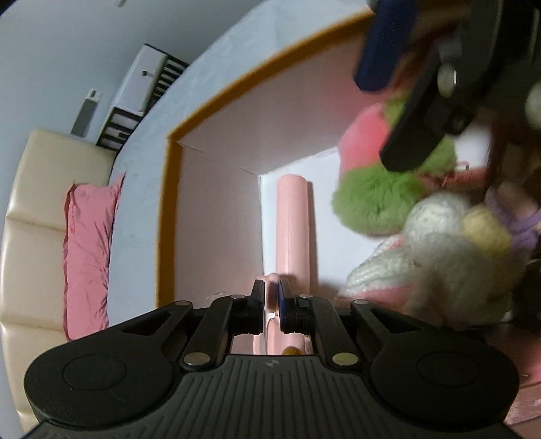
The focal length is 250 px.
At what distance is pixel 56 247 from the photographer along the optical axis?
833mm

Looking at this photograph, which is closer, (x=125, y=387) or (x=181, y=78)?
(x=125, y=387)

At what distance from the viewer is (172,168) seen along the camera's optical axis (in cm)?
15.1

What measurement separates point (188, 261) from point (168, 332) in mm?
85

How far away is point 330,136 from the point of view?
0.165 m

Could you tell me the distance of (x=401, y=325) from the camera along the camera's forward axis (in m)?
0.072

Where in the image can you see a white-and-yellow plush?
(450, 243)

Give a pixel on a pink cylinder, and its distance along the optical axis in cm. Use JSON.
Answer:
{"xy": [292, 223], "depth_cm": 17.9}

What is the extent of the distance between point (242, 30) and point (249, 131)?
420 mm

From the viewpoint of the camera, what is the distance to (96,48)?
0.925m

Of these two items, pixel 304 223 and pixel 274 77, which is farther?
pixel 304 223

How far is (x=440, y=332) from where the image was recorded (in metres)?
0.061

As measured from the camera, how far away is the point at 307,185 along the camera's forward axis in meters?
0.199

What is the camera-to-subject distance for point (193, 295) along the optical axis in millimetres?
151

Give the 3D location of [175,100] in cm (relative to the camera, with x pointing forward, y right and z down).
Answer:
(56.1, -25.0, -32.5)

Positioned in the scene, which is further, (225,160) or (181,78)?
(181,78)

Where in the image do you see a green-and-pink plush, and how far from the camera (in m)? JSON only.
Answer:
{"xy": [372, 203], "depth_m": 0.130}

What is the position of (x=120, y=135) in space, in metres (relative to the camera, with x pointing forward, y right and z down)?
(1.035, -0.758, -0.452)

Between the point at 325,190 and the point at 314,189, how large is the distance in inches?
0.41

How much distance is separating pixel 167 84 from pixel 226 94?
1259mm
